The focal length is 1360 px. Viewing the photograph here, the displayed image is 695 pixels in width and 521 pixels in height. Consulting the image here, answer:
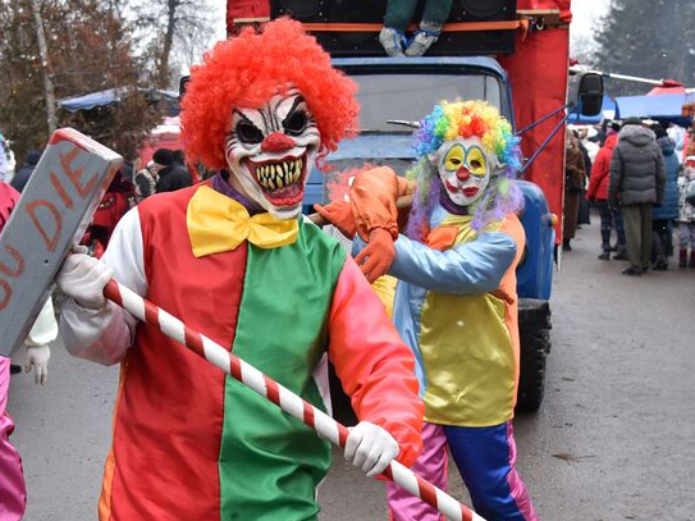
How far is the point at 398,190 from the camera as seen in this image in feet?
17.4

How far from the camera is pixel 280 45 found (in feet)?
11.9

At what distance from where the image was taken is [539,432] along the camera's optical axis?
8.58 meters

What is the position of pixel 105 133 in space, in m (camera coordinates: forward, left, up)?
(29.41, 5.19, 2.70)

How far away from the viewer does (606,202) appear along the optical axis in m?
20.3

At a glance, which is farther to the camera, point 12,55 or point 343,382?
point 12,55

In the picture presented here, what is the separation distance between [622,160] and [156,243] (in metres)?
14.0

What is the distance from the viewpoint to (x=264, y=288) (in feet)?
11.2

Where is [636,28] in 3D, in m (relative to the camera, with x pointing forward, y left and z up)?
(77.62, -16.29, 12.98)

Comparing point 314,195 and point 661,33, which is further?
point 661,33

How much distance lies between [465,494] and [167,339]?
12.7 ft

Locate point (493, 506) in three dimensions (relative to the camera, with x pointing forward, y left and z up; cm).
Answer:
(531, -58, -97)

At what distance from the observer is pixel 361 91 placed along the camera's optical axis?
9.24m

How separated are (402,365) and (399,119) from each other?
6.03 m

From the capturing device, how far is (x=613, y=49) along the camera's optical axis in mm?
77218

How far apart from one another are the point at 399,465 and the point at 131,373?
30.1 inches

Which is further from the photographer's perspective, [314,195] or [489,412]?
[314,195]

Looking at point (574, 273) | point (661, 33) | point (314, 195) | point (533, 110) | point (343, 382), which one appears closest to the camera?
point (343, 382)

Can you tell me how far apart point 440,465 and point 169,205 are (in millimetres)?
2286

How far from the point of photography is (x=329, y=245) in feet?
11.6

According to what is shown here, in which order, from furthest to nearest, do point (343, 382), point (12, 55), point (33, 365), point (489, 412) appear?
point (12, 55)
point (489, 412)
point (33, 365)
point (343, 382)

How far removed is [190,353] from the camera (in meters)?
3.40

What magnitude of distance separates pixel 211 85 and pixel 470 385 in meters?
2.08
